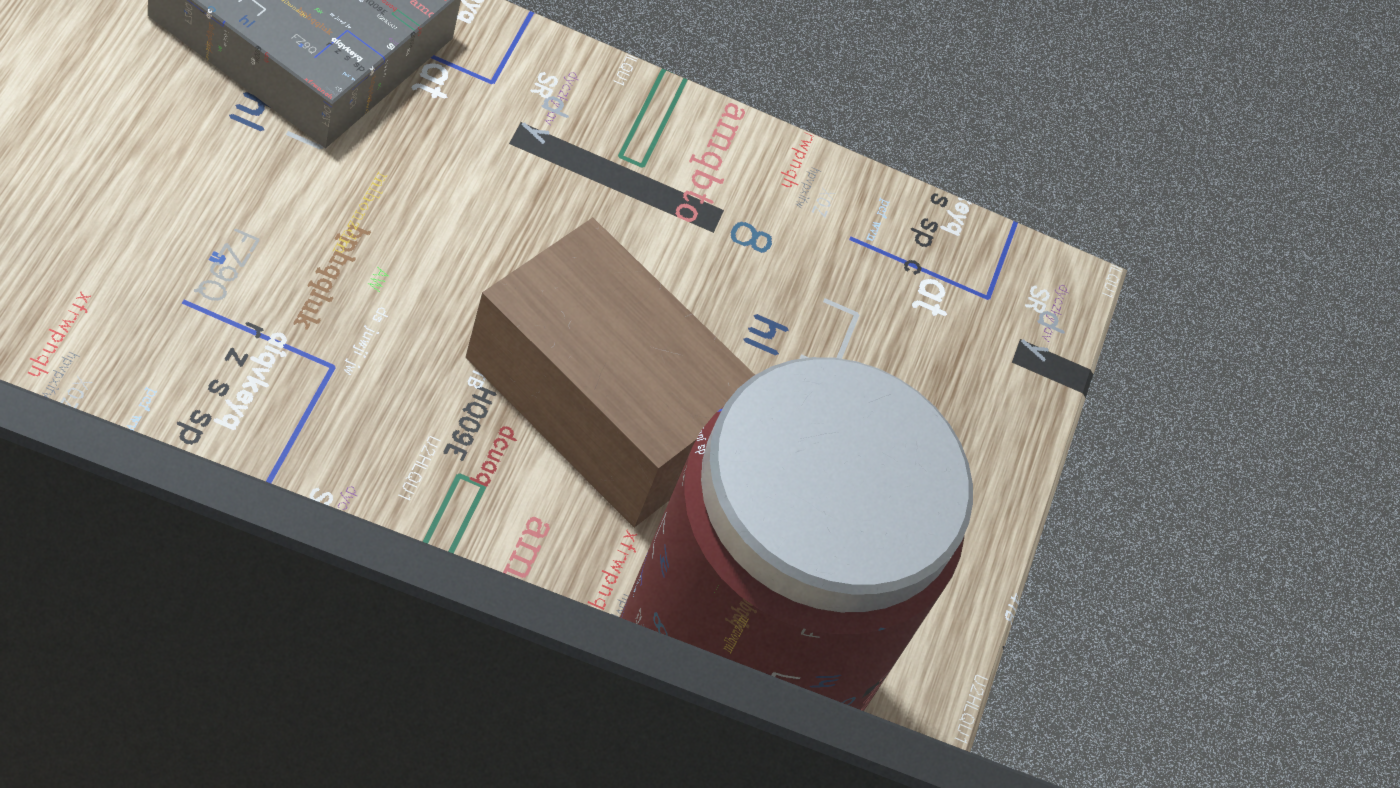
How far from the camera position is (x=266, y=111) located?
890 millimetres

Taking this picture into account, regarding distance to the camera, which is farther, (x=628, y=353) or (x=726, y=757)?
(x=628, y=353)

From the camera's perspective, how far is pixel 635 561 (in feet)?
2.707

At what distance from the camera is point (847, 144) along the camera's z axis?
6.819 feet

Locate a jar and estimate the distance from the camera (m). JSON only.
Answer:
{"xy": [810, 528], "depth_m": 0.675}

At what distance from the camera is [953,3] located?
2192mm

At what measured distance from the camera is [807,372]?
703 mm

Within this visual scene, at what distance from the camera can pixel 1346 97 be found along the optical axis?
2.238m

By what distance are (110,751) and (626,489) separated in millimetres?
438

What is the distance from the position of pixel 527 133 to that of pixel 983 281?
0.589 ft

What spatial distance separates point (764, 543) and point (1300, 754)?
1.290m

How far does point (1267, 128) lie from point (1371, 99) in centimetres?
12.1

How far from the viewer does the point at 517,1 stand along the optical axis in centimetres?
208.2

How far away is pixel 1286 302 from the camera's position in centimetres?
209.3

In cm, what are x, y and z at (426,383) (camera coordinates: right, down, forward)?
(-9.4, -0.4, 84.4)

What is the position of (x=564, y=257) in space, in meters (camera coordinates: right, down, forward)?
(-0.046, -0.046, 0.834)

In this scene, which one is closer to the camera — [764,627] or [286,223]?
[764,627]

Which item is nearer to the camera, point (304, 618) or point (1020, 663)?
point (304, 618)
